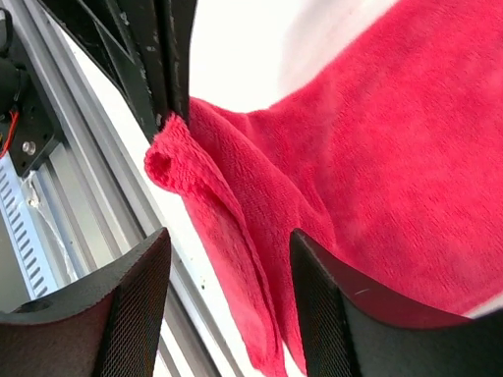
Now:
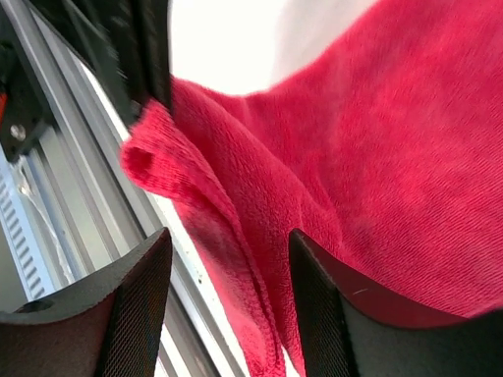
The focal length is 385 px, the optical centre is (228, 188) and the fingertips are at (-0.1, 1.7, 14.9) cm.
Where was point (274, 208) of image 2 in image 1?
[275, 210]
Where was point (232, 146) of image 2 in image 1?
[237, 155]
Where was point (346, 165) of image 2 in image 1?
[338, 175]
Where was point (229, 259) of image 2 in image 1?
[235, 253]
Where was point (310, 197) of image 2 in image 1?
[307, 203]
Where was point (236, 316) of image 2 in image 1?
[240, 310]
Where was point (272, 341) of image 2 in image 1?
[272, 331]
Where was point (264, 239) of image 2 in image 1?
[266, 237]
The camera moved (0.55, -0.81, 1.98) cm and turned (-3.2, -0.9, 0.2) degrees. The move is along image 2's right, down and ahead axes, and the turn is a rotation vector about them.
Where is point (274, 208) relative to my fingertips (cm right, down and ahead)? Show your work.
In image 1: (275, 210)
Lens distortion: small
Without the rotation = (275, 210) rotated by (3.2, 0.9, -0.2) degrees = (281, 188)
Shift in y = 188 - 208 = -20 px
Pixels from centre = 188 - 188 = 0 px
Depth = (focal length × move down - pixels from centre × move ahead) / shift = (385 × (-0.81) - 0 × 1.98) / (-20) = (-311.85 - 0) / (-20) = -311.85 / (-20) = 15.6 cm
Right of the camera = (x - centre x) × depth / focal length = (274 - 228) × 15.6 / 385 = 1.9 cm
Down from the camera = (y - centre y) × depth / focal length = (208 - 188) × 15.6 / 385 = 0.8 cm
Offset = (right, down, depth) - fingertips = (1.9, 0.8, 15.6) - (-0.1, 1.7, 14.9) = (2.0, -0.9, 0.7) cm
Between the fingers? maybe
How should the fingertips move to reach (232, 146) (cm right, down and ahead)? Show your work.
In image 1: (237, 155)
Lens distortion: small
Without the rotation = (237, 155) rotated by (3.2, 0.9, -0.2) degrees = (243, 133)
Shift in y = 133 - 146 = -13 px
Pixels from centre = 133 - 188 = -55 px
Depth = (focal length × move down - pixels from centre × move ahead) / shift = (385 × (-0.81) - (-55) × 1.98) / (-13) = (-311.85 - (-108.9)) / (-13) = -202.95 / (-13) = 15.6 cm
Right of the camera = (x - centre x) × depth / focal length = (232 - 228) × 15.6 / 385 = 0.2 cm
Down from the camera = (y - centre y) × depth / focal length = (146 - 188) × 15.6 / 385 = -1.7 cm
Offset = (right, down, depth) - fingertips = (0.2, -1.7, 15.6) - (-0.1, 1.7, 14.9) = (0.3, -3.4, 0.7) cm
Between the fingers? no
